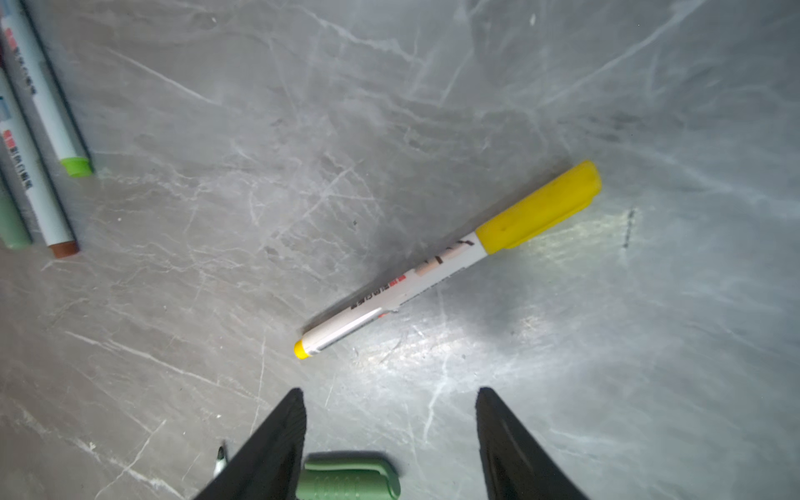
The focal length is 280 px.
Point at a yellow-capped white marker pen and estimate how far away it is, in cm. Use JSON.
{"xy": [565, 196], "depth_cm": 9.7}
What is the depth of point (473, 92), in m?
0.104
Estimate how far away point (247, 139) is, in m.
0.130
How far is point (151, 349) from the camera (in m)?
0.176
